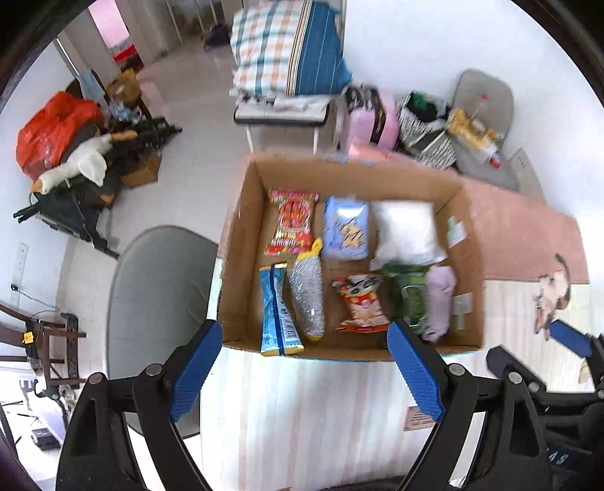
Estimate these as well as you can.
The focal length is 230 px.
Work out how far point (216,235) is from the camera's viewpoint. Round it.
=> Roughly 45 inches.
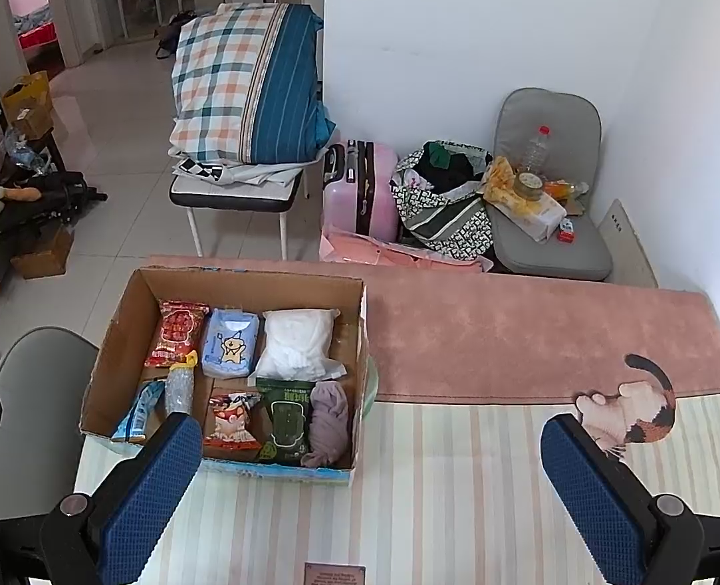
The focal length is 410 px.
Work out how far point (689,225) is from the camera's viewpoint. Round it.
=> Roughly 30 inches.
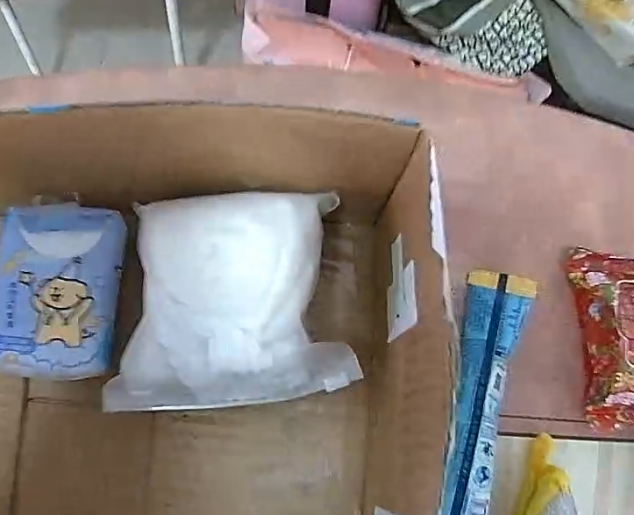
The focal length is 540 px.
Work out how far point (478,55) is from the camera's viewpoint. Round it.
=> Roughly 33 inches.
